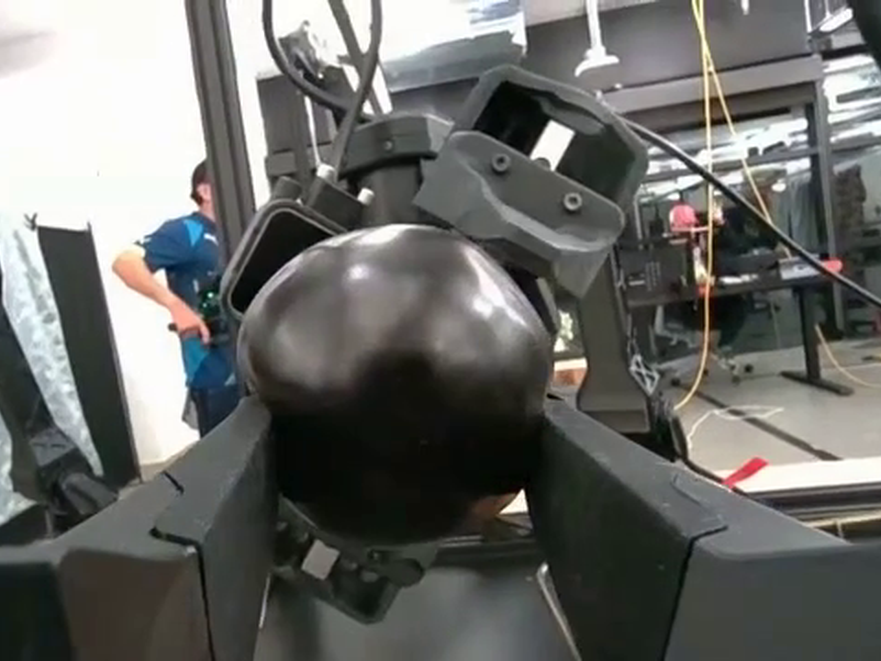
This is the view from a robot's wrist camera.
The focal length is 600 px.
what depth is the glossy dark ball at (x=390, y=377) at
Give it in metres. ~0.086 m
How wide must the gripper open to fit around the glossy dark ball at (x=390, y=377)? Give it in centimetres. ~4.5 cm
